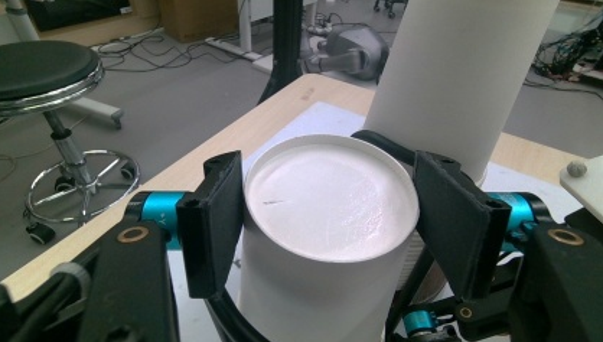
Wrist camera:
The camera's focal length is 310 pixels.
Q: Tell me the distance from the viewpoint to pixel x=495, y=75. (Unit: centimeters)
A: I'd say 12.6 cm.
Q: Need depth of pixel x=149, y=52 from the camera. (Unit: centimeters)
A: It's about 206.5 cm away.
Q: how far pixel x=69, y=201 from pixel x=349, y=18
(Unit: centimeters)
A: About 257.0 cm, straight-line.
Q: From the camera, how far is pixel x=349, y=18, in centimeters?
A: I'd estimate 278.1 cm.
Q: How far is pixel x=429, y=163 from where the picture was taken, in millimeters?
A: Roughly 95 mm from the viewpoint.
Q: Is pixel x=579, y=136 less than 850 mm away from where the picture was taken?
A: no
